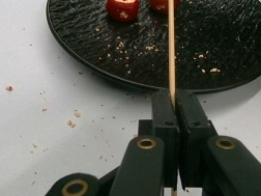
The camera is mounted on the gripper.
Along the viewing direction, how far away is the black round plate @ (229, 44)? -> Approximately 195mm.
Along the viewing direction, how far away is the spot at (125, 18)? -> Approximately 202mm.
Along the viewing direction, how far away is the spot at (72, 84)? -> Approximately 172mm.
Along the viewing direction, how far away is the spot at (61, 134)? -> Approximately 146mm.
Along the viewing direction, how far away is the spot at (31, 94)? -> Approximately 164mm.
Along the viewing direction, how far away is the spot at (251, 114)? -> Approximately 163mm.
Taking depth into account, what's the distance between the spot at (61, 134) and the black round plate @ (229, 44)? -> Approximately 158mm.
